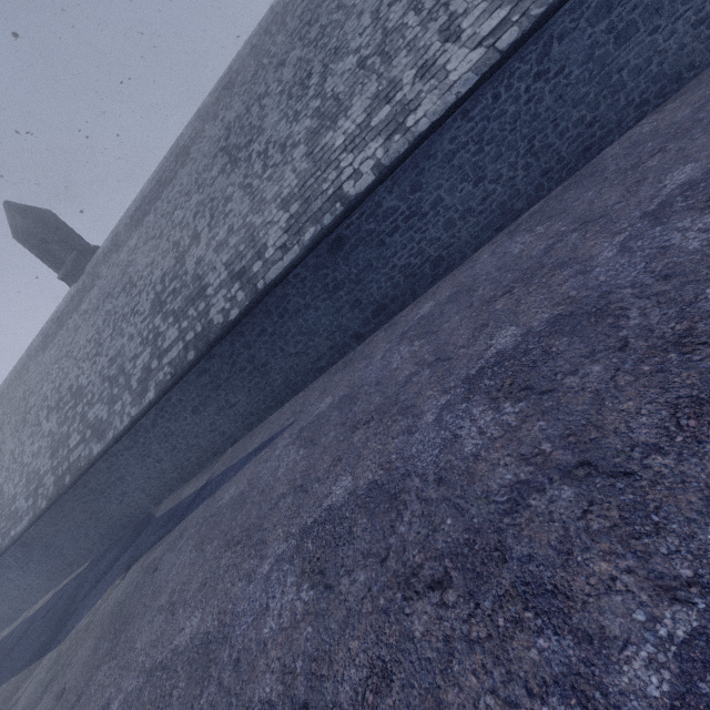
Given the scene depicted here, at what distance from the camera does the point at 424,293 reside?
9.23 meters

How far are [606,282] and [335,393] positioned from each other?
580 centimetres

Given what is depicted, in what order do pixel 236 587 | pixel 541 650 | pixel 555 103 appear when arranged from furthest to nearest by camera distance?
pixel 555 103 > pixel 236 587 > pixel 541 650

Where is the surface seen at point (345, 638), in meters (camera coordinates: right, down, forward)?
(-0.09, 2.77, 3.47)

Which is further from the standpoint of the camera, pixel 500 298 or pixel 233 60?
pixel 233 60

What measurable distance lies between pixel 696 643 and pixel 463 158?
8370 mm

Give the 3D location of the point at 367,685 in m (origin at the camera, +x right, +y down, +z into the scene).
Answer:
(0.11, 2.78, 2.99)

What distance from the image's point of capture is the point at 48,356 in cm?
1711

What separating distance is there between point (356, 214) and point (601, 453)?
7.21 metres

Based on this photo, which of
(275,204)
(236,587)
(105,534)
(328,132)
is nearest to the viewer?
(236,587)

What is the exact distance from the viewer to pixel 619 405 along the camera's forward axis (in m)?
3.18

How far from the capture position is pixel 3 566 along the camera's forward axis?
1611 centimetres

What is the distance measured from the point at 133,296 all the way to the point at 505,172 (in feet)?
43.1

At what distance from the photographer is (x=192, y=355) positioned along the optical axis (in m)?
10.4

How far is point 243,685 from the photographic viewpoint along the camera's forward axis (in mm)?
3975

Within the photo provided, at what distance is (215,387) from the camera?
1098 cm

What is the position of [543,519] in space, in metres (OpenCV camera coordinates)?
(1.56, 1.36, 2.94)

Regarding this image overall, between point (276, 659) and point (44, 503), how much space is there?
597 inches

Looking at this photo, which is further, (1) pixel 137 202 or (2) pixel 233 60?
(1) pixel 137 202

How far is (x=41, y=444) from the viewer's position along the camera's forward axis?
49.5 feet

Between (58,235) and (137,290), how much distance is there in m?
6.29

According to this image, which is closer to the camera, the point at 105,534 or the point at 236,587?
the point at 236,587

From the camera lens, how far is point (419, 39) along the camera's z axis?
8023 mm
